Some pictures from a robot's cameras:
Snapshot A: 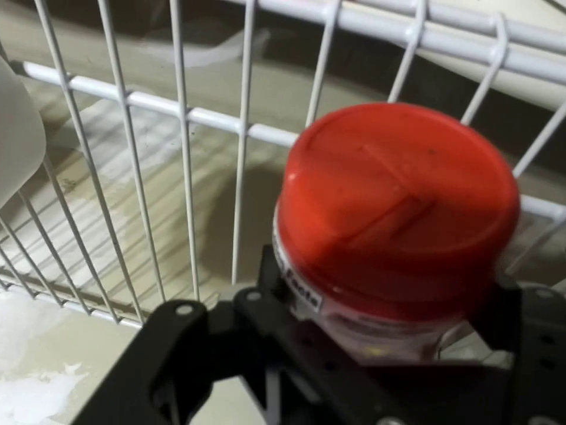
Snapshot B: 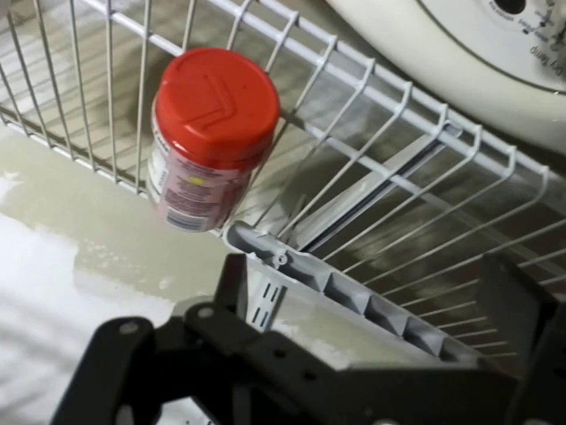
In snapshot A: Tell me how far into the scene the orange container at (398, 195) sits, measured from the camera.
about 4.5 inches
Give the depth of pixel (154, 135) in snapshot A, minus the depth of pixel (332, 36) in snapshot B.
12.4 inches
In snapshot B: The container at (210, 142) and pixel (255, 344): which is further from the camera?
the container at (210, 142)
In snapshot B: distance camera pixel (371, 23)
about 15.0 inches
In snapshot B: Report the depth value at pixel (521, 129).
about 16.2 inches
